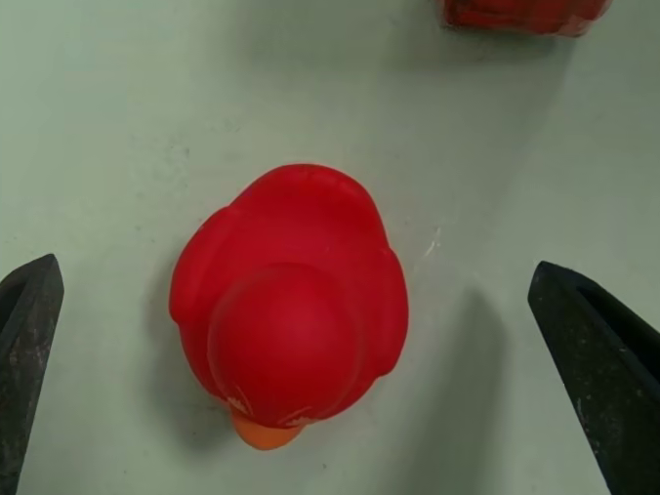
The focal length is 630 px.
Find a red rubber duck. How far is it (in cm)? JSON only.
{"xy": [288, 291], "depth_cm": 9.9}
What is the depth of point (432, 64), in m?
0.143
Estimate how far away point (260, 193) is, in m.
0.119
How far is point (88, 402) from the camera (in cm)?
13.5
